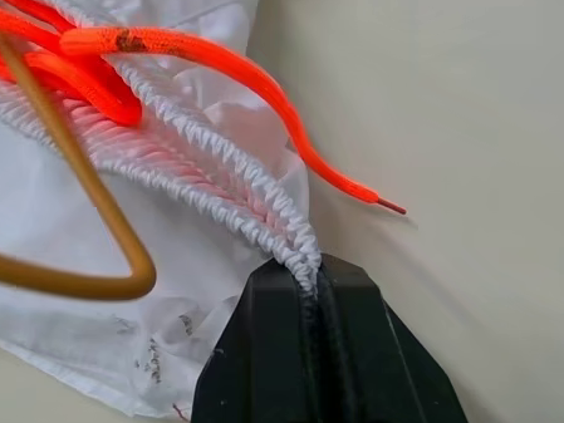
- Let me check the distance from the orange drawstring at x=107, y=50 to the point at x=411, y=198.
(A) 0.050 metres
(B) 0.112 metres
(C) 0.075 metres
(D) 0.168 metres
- (B) 0.112 metres
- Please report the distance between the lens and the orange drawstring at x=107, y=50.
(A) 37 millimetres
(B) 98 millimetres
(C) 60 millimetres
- (B) 98 millimetres
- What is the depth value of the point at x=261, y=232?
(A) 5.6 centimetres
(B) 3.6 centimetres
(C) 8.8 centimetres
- (C) 8.8 centimetres
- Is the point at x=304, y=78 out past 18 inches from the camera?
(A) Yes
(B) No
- (B) No
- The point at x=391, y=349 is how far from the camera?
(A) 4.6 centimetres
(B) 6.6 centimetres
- (B) 6.6 centimetres
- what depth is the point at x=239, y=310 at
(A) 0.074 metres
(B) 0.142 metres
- (A) 0.074 metres
